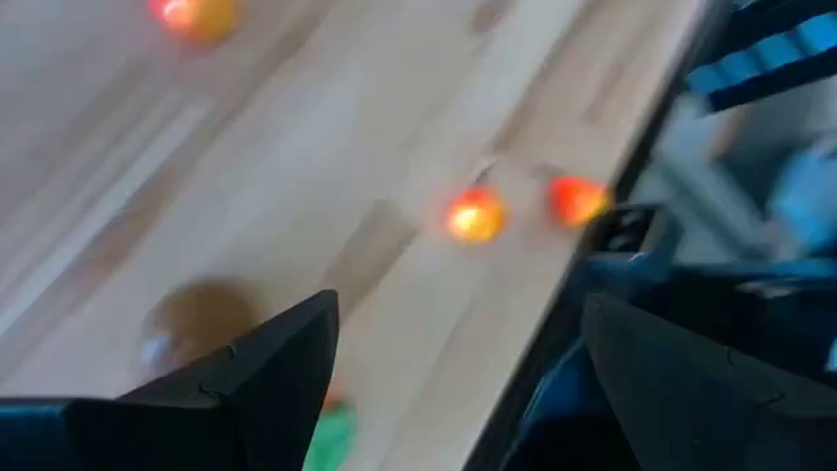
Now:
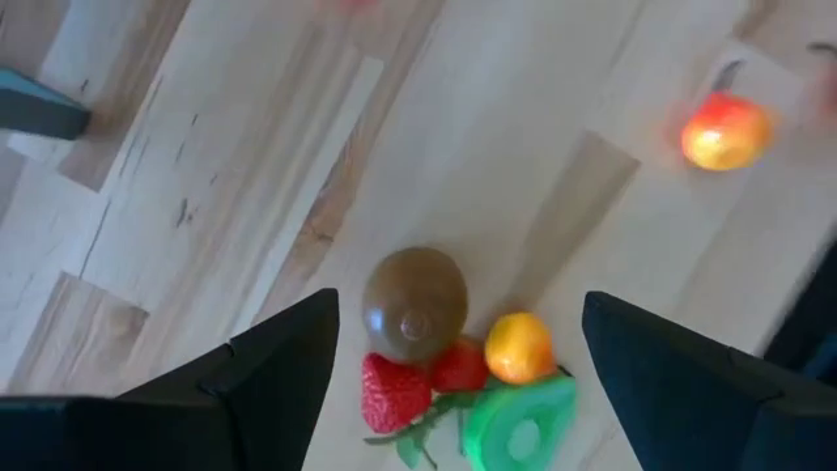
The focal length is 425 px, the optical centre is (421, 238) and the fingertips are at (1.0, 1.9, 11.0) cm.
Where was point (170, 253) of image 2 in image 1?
out of view
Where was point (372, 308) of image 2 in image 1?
[153, 335]
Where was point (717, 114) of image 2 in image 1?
[471, 201]
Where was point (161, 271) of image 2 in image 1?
out of view
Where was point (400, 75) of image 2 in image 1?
[219, 125]
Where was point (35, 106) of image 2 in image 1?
out of view
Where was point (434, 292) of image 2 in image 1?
[221, 328]
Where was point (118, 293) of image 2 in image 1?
out of view
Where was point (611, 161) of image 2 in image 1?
[395, 228]
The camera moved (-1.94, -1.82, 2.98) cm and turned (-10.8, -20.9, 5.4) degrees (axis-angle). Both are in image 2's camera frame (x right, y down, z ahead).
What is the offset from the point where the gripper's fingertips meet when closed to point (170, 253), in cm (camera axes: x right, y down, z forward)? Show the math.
Same point in image 1: out of view, so can't triangulate
Depth ≈ 19.5 cm
Right of the camera = (x - centre x) × depth / focal length = (170 - 421) × 19.5 / 425 = -11.5 cm
Down from the camera = (y - centre y) × depth / focal length = (253 - 238) × 19.5 / 425 = 0.7 cm
Offset = (right, down, depth) - fingertips = (-11.5, 0.7, 19.5) - (1.0, 1.9, 11.0) = (-12.5, -1.2, 8.5) cm
Is that point where the fingertips would close? no
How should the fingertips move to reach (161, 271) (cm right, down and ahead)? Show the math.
Same point in image 1: out of view, so can't triangulate
Depth ≈ 19.6 cm
Right of the camera = (x - centre x) × depth / focal length = (161 - 421) × 19.6 / 425 = -12.0 cm
Down from the camera = (y - centre y) × depth / focal length = (271 - 238) × 19.6 / 425 = 1.5 cm
Offset = (right, down, depth) - fingertips = (-12.0, 1.5, 19.6) - (1.0, 1.9, 11.0) = (-13.0, -0.4, 8.6) cm
Is that point where the fingertips would close? no
